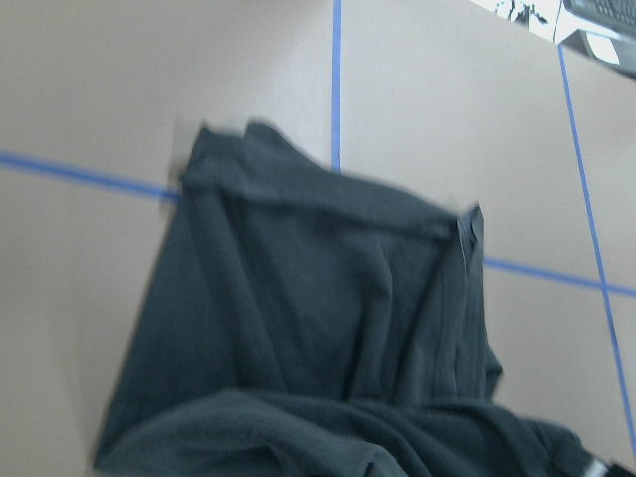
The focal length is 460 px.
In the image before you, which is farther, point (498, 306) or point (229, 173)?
point (498, 306)

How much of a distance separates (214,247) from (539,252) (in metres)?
0.400

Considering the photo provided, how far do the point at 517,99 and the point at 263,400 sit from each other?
0.541 meters

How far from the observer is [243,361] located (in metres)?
0.362

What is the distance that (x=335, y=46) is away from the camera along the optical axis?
1.723 ft

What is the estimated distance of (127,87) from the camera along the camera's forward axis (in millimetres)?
401

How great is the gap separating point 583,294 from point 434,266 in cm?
23.4

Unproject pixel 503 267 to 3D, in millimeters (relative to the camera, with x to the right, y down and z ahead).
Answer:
(213, 31, 533)

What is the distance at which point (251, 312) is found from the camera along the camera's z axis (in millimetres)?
376

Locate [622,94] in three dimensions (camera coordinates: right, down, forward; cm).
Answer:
(51.8, -24.9, 78.3)

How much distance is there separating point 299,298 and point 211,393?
0.106 meters

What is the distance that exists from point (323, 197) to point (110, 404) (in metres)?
0.249

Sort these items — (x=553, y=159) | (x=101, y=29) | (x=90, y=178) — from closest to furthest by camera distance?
(x=90, y=178) → (x=101, y=29) → (x=553, y=159)

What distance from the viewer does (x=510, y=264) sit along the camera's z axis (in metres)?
0.539

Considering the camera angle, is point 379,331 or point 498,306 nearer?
point 379,331

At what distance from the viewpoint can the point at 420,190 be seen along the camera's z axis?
51.4cm

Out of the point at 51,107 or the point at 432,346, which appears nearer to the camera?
the point at 51,107

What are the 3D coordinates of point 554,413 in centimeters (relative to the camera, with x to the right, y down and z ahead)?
(25.3, 18.6, 49.6)

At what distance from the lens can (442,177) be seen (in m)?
0.535

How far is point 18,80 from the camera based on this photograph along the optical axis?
0.363 m

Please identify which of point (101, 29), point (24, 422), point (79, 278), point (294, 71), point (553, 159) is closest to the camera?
point (24, 422)

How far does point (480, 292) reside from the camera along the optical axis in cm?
49.9

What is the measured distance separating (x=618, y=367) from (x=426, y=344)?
0.292m
